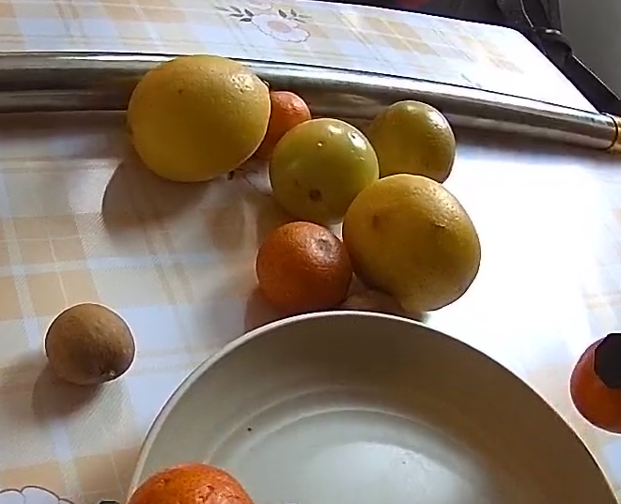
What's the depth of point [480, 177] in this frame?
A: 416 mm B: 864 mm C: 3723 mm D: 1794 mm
A
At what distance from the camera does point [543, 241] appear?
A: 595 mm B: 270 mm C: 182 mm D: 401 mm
D
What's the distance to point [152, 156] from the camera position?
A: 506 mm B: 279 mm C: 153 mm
B
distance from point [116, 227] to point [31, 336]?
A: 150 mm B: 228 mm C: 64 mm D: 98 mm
C
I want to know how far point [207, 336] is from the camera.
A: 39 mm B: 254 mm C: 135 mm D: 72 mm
B
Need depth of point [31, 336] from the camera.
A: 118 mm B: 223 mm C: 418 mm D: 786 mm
B
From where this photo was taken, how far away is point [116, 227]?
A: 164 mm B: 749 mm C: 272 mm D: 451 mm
C
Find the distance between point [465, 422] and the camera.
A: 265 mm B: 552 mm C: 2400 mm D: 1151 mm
A
